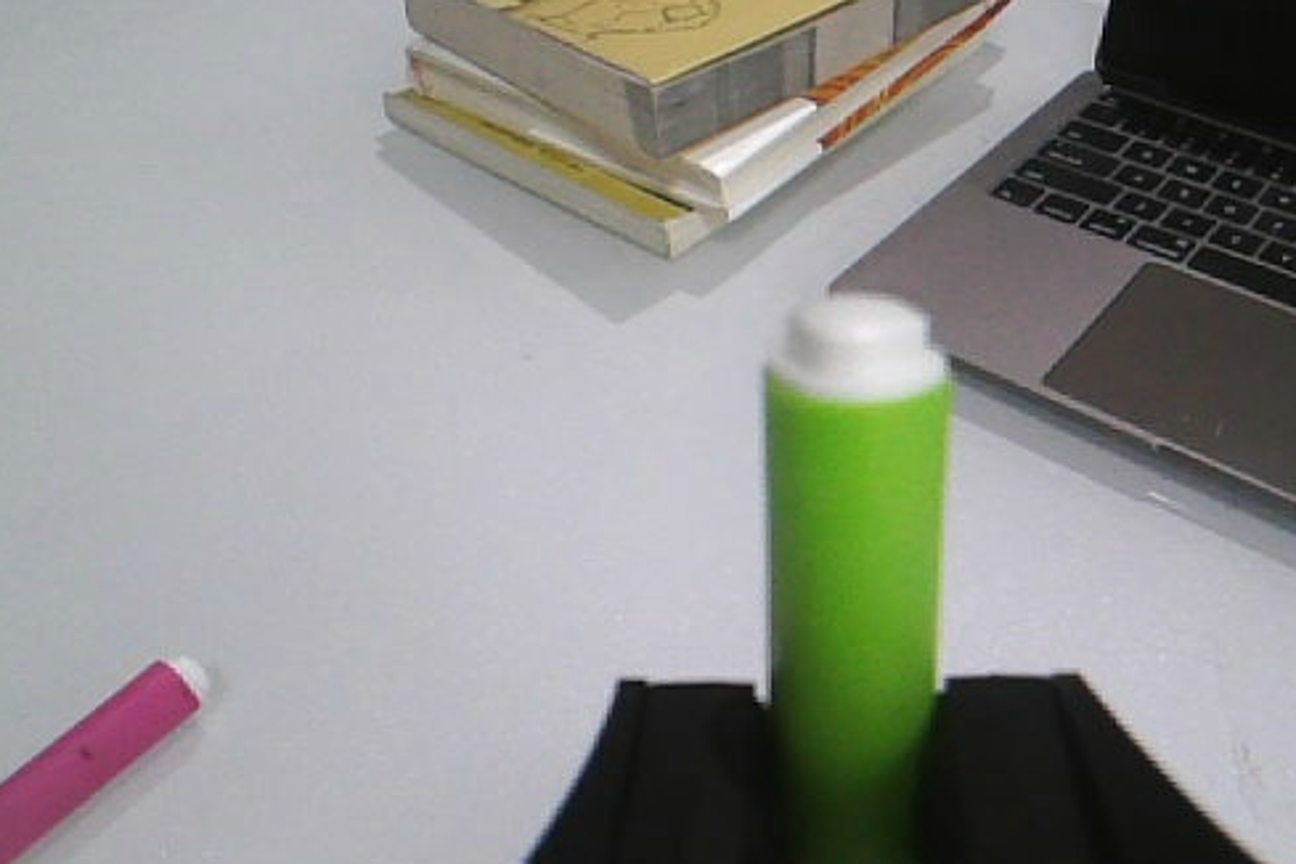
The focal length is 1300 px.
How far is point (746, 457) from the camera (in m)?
0.401
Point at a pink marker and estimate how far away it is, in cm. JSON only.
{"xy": [152, 706], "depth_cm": 31.0}
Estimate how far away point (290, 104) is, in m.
0.546
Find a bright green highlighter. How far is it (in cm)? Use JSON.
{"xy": [857, 382], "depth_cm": 9.2}
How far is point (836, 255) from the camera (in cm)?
48.0
